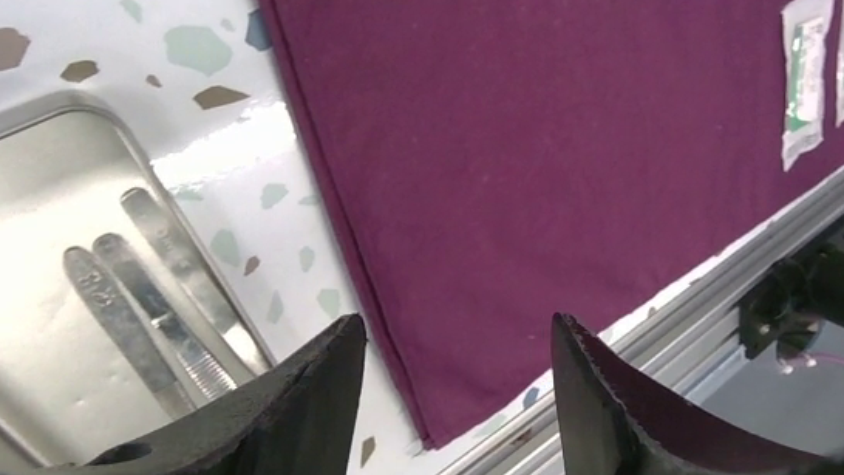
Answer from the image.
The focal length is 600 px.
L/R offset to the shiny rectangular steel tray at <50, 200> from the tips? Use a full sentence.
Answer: Lining my fingers up with the shiny rectangular steel tray at <50, 200> takes a sideways move of 0.14 meters to the left.
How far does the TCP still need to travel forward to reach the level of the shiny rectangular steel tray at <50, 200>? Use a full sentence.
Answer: The along-axis distance from the fingertips to the shiny rectangular steel tray at <50, 200> works out to 0.06 meters.
